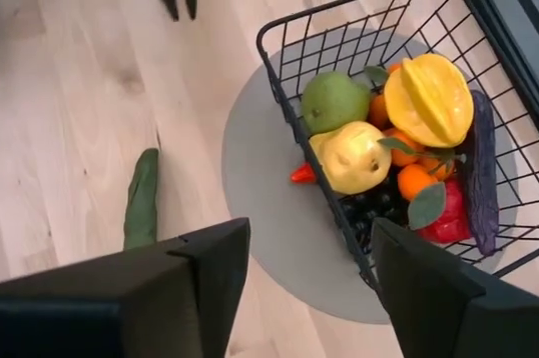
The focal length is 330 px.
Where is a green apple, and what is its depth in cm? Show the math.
Pixel: (337, 101)
Endpoints: (301, 109), (368, 89)
Apparent span = √((368 − 301)² + (109 − 89)²) = 70 px
Actual span ≈ 7.6 cm
Distance from the camera = focal length × actual span ÷ apparent span = 330 × 7.6 ÷ 70 = 35.8 cm
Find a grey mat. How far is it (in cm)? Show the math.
Pixel: (257, 198)
Endpoints: (231, 108), (335, 316)
Apparent span = √((335 − 231)² + (316 − 108)²) = 233 px
Actual span ≈ 27.3 cm
Distance from the camera = focal length × actual span ÷ apparent span = 330 × 27.3 ÷ 233 = 38.7 cm
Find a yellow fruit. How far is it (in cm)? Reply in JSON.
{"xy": [428, 98], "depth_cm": 29.4}
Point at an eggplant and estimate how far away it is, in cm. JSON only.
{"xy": [482, 169], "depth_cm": 31.4}
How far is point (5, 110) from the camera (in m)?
0.383
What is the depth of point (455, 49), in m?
0.452
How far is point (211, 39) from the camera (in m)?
0.426
